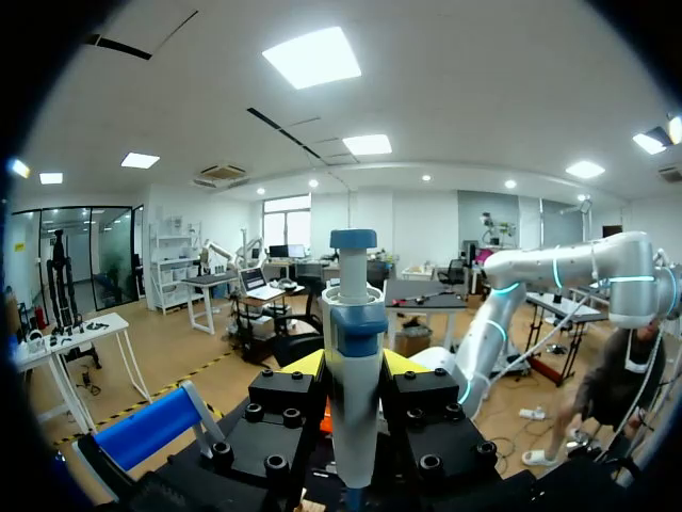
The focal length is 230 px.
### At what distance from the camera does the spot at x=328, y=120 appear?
7.1 ft

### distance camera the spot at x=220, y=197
15.8 ft

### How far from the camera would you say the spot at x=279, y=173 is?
13.0 ft

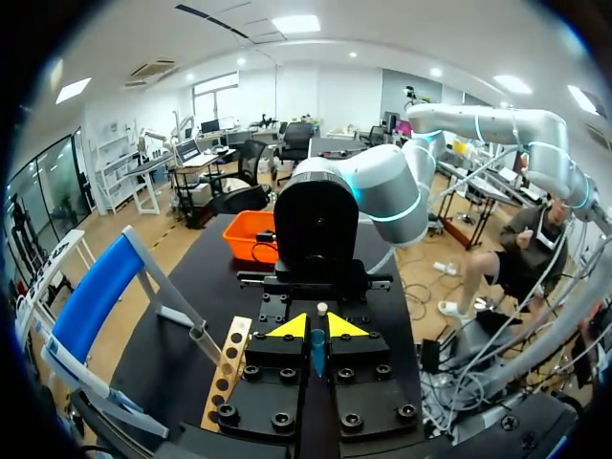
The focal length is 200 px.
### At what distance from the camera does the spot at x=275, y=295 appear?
0.5 ft

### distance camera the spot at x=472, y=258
3.5 ft

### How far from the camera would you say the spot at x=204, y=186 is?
7.6 ft

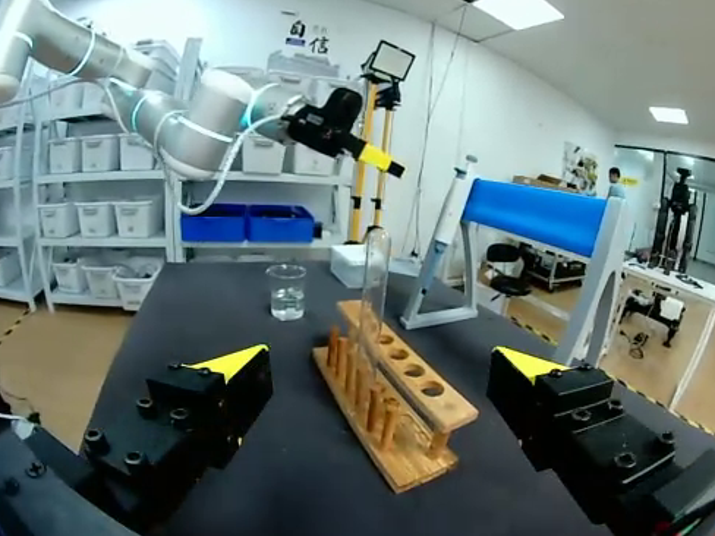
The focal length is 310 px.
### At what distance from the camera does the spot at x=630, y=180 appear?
12.6 ft

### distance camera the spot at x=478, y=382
1.3 ft

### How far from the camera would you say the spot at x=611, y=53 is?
5.5 ft

